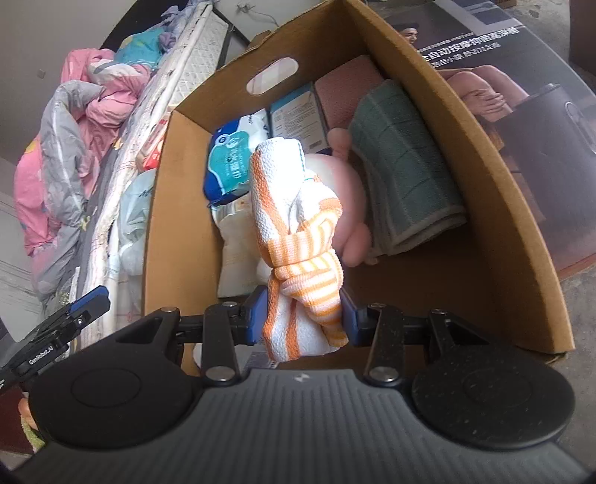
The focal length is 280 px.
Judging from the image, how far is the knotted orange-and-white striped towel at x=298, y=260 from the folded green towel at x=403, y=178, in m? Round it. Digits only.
0.12
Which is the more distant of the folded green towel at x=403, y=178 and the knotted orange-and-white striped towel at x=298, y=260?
folded green towel
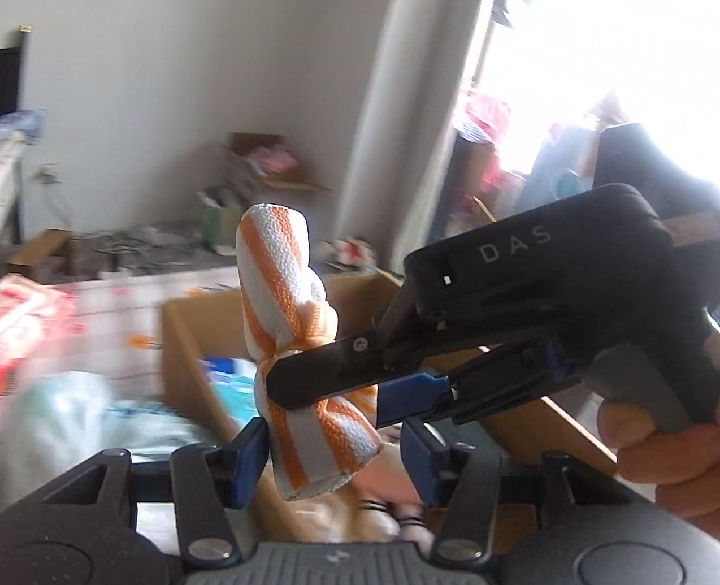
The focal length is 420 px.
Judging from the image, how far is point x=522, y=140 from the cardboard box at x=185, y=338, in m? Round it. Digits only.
2.61
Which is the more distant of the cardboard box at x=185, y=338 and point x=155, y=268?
point x=155, y=268
